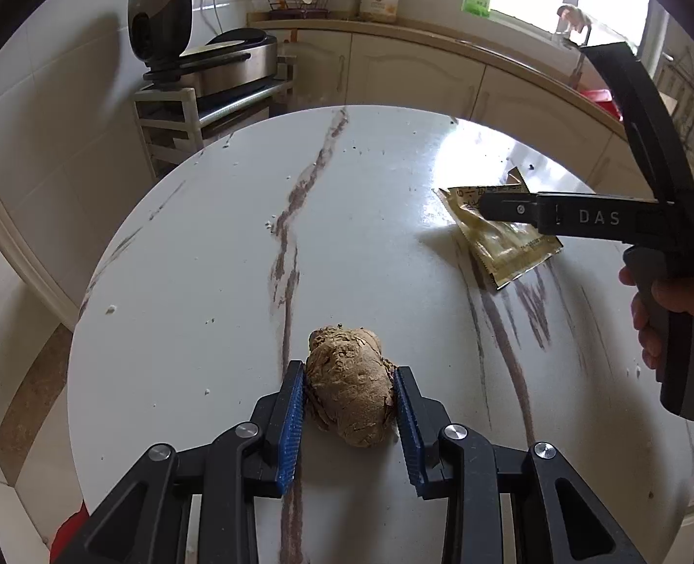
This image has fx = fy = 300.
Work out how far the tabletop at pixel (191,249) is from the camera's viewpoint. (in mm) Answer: 183 mm
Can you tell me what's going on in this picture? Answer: In a kitchen, a black gripper with blue-lined fingers holds a lumpy brown object over a round white table with brown veins, while a second, hand-held gripper marked DAS is at a shiny gold packet.
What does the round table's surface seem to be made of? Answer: Marble or a marble-look material
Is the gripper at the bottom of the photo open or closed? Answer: It is partly open, with its fingers closed around a lumpy brown object.
